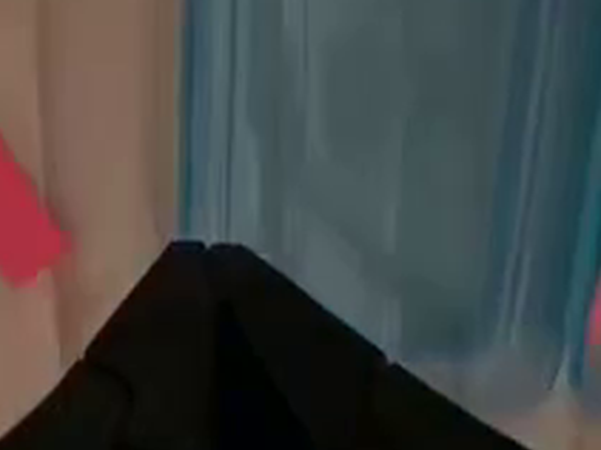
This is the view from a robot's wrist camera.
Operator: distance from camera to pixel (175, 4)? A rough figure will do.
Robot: 24cm.
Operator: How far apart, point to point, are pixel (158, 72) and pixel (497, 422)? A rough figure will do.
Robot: 18cm.
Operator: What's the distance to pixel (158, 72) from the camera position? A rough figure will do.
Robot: 25cm.
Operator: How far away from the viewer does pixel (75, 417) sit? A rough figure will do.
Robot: 7cm.
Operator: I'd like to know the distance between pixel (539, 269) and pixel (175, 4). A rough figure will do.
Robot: 16cm.
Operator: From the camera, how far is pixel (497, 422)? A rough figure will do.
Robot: 35cm.
